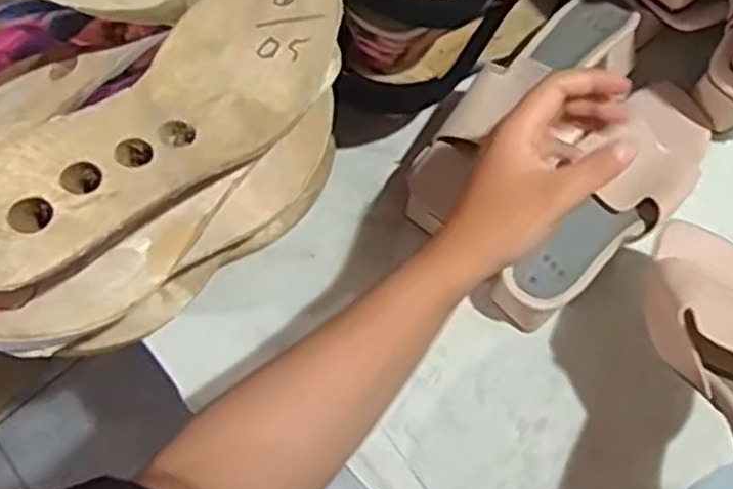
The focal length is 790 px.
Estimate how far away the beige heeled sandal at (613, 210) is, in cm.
61.3
